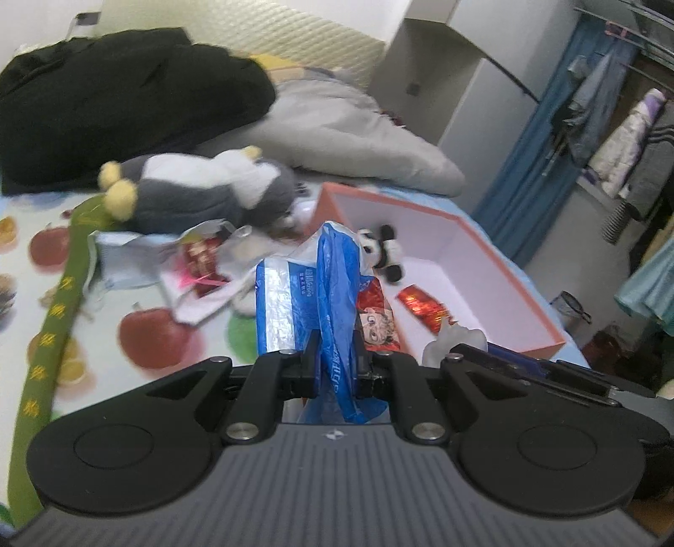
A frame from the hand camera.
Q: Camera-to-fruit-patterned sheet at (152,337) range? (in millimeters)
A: 296 millimeters.
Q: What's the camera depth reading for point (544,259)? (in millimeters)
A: 2062 millimeters.
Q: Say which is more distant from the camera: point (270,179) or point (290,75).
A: Point (290,75).
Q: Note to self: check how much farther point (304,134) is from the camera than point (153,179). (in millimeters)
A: 321 millimeters.
